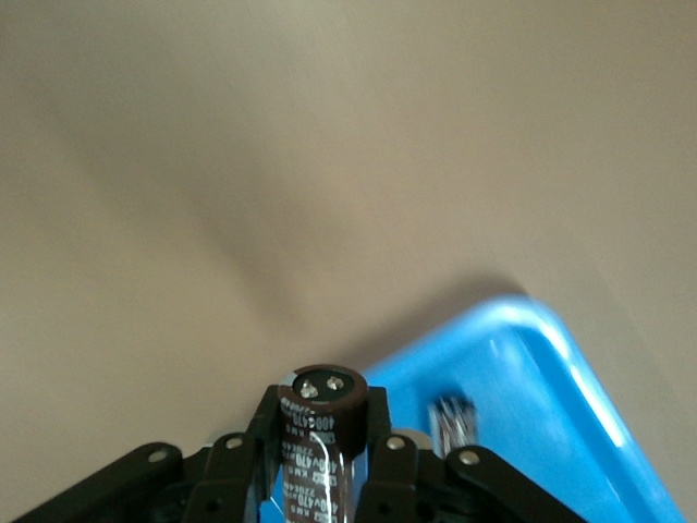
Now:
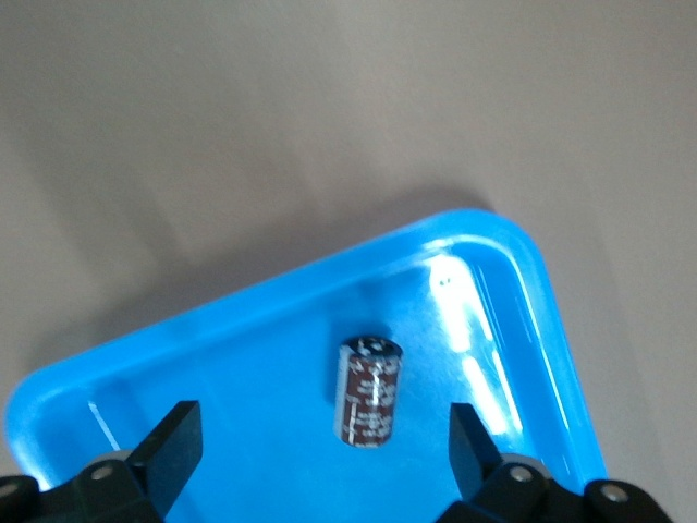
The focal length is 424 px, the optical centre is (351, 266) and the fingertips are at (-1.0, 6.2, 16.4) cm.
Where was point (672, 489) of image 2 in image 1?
out of view
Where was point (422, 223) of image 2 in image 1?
[470, 311]
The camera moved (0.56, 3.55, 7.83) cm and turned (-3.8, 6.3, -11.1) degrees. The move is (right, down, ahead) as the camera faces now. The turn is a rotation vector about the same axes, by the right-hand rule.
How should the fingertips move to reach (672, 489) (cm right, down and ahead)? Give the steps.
Same point in image 1: out of view, so can't triangulate
Depth by eye: about 24.1 cm
Right of the camera: about 18.4 cm
Down from the camera: about 12.8 cm
From the fingertips = (right, down, depth) - fingertips = (18.4, 12.8, 24.1) - (-1.0, 6.2, 16.4) = (19.4, 6.6, 7.7) cm
Would the fingertips close on that exact spot? no
